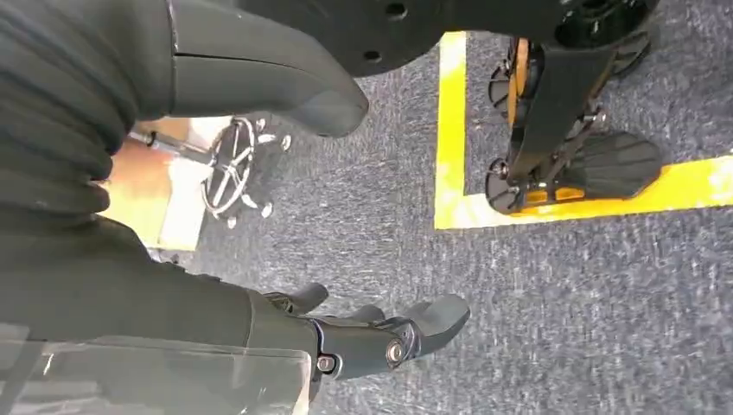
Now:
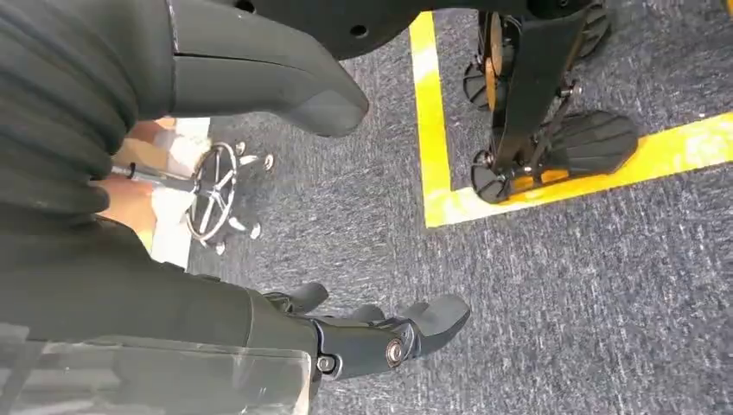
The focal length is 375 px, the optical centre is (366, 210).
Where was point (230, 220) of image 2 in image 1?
[243, 197]
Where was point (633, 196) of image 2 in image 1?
[648, 225]
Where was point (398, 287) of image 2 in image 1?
[399, 284]
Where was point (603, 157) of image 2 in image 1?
[622, 182]
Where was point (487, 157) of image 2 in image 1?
[502, 168]
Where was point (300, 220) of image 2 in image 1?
[311, 204]
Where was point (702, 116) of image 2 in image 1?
[732, 151]
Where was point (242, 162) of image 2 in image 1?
[260, 139]
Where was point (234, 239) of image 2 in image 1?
[246, 215]
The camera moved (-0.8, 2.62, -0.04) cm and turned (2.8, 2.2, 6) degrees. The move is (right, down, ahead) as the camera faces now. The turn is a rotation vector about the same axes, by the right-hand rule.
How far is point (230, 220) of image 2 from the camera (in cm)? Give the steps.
In image 1: (243, 197)
Lens distortion: small
Corrected for the turn = (243, 197) rotated by (-2.8, -2.2, -6) degrees = (227, 229)
Parallax in y = 229 - 220 = 9 px, too small to triangulate
Estimated depth ≈ 118.6 cm
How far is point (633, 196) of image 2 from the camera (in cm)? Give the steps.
In image 1: (648, 225)
Lens distortion: small
Corrected for the turn = (648, 225) rotated by (-2.8, -2.2, -6) degrees = (627, 215)
Parallax in y = 215 - 196 = 19 px
Pixels from centre = 215 - 210 = 5 px
Depth = (focal length · move down - pixels from centre · move ahead) / parallax = (375 · 2.62 - 5 · (-0.04)) / 19 = (982.5 - (-0.2)) / 19 = 982.7 / 19 = 51.7 cm
